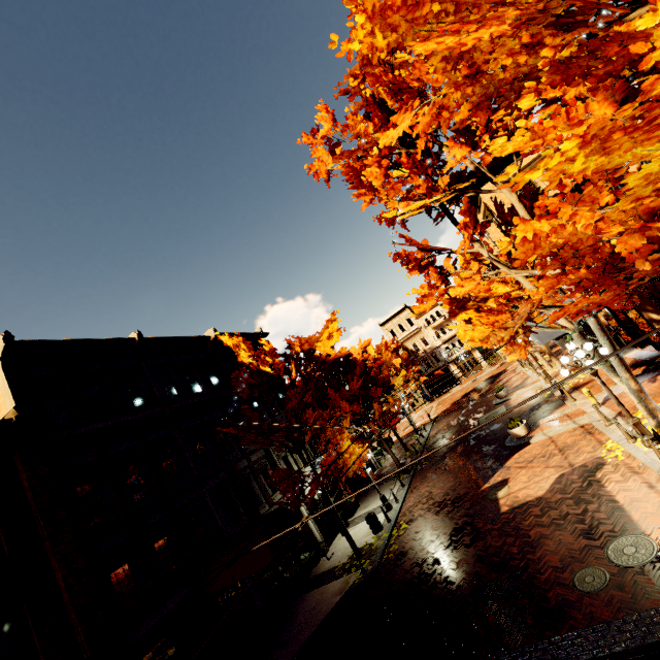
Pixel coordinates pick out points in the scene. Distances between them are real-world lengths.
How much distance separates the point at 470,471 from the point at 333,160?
16.0m

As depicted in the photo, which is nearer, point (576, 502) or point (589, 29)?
point (589, 29)

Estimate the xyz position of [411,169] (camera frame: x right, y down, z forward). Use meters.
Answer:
(2.75, -5.38, 11.06)

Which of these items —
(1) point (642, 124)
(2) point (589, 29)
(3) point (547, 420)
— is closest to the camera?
(1) point (642, 124)

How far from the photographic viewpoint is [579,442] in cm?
1294

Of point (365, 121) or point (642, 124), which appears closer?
point (642, 124)

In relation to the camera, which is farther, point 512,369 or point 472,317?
point 512,369

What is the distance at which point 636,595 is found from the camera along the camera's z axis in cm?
639

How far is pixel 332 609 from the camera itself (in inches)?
482

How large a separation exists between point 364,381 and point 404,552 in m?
12.5

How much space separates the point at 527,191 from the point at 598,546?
11.8m

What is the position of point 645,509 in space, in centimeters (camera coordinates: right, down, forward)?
(775, 443, 812)

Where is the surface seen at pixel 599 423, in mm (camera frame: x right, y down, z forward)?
(10643, 3683, 13023)

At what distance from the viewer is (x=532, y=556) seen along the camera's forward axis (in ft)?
29.3

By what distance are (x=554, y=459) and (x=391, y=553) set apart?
7610 mm

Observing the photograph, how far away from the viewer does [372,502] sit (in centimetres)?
2117

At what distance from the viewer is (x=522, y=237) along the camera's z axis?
3.18 meters

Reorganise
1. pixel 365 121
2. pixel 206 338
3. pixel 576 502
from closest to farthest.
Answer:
pixel 576 502, pixel 365 121, pixel 206 338

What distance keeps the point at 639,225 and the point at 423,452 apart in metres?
25.6

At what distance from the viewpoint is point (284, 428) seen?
13.6 meters

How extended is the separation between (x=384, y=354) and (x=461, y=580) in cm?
2329

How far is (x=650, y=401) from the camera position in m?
10.5

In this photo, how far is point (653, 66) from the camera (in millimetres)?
3107
